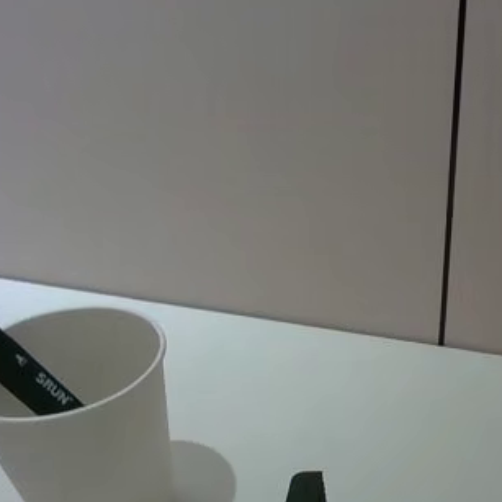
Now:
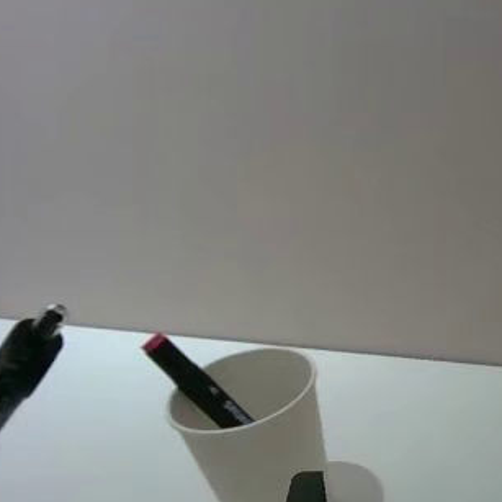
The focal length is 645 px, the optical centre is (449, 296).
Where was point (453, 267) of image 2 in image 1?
[325, 222]
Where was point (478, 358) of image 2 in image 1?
[343, 324]
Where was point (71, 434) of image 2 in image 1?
out of view
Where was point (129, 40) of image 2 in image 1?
out of view
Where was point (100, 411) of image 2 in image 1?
out of view
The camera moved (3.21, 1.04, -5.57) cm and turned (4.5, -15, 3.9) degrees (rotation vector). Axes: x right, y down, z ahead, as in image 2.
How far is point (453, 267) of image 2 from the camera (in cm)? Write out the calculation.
Same point in image 1: (325, 222)
Lens distortion: small
Corrected for the turn = (325, 222) rotated by (-4.5, 15, -3.9) degrees = (493, 277)
Disparity in x = 493 - 453 = 40 px
Pixels from centre = 493 - 449 = 44 px
Depth = (focal length * move right - pixels from centre * move ahead) / disparity = (645 * 3.21 - 44 * (-5.57)) / 40 = (2070.45 - (-245.08)) / 40 = 2315.53 / 40 = 57.9 cm
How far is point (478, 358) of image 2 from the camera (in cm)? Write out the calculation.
Same point in image 1: (343, 324)
Lens distortion: small
Corrected for the turn = (343, 324) rotated by (-4.5, 15, -3.9) degrees = (517, 376)
Disparity in x = 517 - 478 = 39 px
Pixels from centre = 517 - 449 = 68 px
Depth = (focal length * move right - pixels from centre * move ahead) / disparity = (645 * 3.21 - 68 * (-5.57)) / 39 = (2070.45 - (-378.76)) / 39 = 2449.21 / 39 = 62.8 cm
